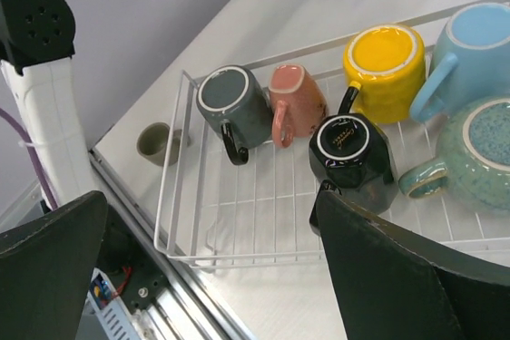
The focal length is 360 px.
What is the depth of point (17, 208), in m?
0.735
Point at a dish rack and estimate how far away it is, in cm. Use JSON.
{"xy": [226, 217], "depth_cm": 51.7}
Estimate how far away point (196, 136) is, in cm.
61.6
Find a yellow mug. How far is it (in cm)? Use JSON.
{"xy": [384, 58], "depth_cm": 37.6}
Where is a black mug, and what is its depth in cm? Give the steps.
Location: (349, 151)
Opposite edges: (309, 161), (389, 145)
Apparent size = √((389 − 309)² + (161 − 145)²) = 82 px
True size ≈ 7.3 cm
Depth = focal length × true size ÷ apparent size = 360 × 7.3 ÷ 82 = 32.0 cm
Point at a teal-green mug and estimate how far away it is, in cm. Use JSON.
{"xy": [470, 164], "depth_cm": 29.7}
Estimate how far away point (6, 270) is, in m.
0.079
